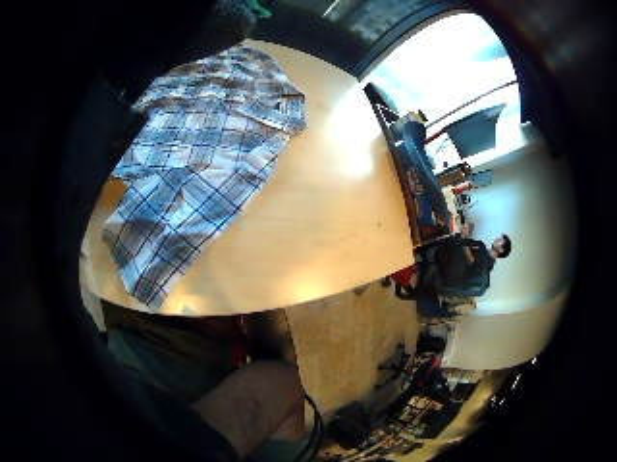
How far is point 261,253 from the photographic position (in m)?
0.173

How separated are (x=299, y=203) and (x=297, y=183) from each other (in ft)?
0.102

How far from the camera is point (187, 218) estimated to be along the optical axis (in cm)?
14.1

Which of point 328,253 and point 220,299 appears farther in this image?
point 328,253

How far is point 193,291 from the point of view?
0.395ft

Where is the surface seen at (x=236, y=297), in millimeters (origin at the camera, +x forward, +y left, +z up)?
(143, 86, -99)

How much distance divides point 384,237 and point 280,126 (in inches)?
11.97

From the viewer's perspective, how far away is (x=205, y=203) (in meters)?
0.156

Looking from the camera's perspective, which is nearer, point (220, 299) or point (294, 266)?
point (220, 299)

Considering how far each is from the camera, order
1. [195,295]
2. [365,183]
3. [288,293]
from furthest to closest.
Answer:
[365,183] > [288,293] > [195,295]

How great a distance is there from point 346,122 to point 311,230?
12.47 inches

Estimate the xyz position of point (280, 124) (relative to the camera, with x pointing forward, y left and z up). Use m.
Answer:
(0.242, 0.056, 0.156)

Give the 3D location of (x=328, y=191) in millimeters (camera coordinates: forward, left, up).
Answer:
(253, -30, 33)

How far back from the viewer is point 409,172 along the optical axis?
42.0 cm

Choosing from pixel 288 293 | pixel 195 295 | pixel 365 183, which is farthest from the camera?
pixel 365 183

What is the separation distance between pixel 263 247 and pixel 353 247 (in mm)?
152

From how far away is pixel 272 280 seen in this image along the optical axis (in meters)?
0.170

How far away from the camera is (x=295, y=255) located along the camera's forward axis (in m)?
0.194

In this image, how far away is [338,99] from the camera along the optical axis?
1.273ft

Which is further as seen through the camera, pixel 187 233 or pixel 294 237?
pixel 294 237

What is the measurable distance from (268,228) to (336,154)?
0.668 ft

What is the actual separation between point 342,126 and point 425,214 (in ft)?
1.142

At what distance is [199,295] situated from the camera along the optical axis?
123 mm
